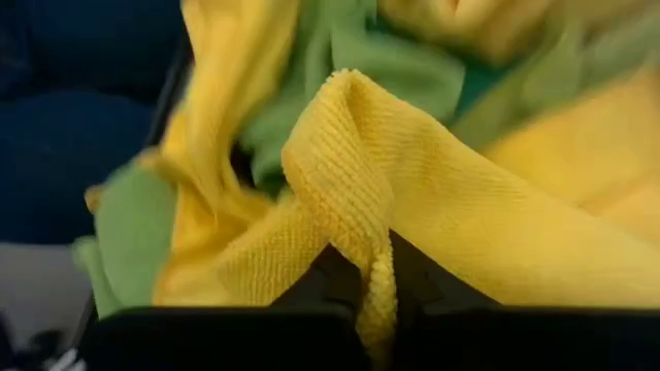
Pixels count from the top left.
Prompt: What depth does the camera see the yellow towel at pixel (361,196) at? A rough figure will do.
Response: 4 inches, roughly.

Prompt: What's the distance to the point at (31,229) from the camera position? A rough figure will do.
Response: Roughly 16 inches.

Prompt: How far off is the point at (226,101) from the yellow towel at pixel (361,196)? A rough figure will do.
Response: approx 4 inches

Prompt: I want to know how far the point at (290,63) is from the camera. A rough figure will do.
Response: I'd estimate 7 inches.

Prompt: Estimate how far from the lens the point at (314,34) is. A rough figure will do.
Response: Roughly 7 inches.

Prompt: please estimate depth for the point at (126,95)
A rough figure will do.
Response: Close to 19 inches.

